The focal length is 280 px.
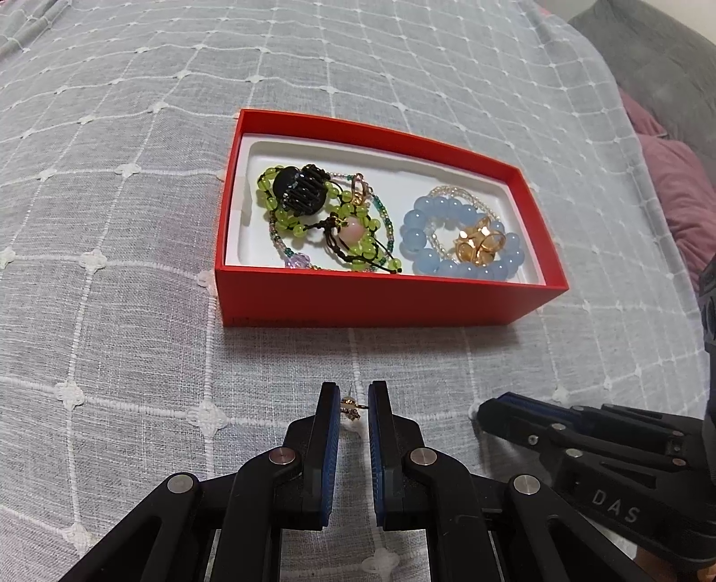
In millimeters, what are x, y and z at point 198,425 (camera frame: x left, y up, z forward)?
(69, -54, 123)

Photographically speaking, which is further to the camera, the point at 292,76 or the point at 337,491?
the point at 292,76

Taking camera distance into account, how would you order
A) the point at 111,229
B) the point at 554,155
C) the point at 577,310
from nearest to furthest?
the point at 111,229, the point at 577,310, the point at 554,155

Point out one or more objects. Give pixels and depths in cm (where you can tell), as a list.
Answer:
- black hair clip [299,188]: 13.0 cm
- blue bead bracelet [461,241]
- green bead bracelet [313,224]
- small gold earring [350,406]
- red box [385,304]: 14.5 cm

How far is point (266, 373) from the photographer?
0.476 ft

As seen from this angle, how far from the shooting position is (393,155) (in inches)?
6.86

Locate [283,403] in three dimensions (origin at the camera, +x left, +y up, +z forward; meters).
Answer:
(0.034, -0.046, 0.141)

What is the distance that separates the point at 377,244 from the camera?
5.96 inches

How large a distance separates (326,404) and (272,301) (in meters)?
0.048

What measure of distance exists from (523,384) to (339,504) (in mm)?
134

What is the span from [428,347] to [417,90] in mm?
307

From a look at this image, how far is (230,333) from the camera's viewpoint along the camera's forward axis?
14.7 centimetres

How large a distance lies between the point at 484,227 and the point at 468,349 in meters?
0.072

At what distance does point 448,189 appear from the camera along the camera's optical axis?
0.186 m

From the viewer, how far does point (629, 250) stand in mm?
333

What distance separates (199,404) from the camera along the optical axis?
0.417 ft

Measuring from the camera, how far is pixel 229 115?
8.24 inches

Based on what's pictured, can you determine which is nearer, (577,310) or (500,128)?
(577,310)
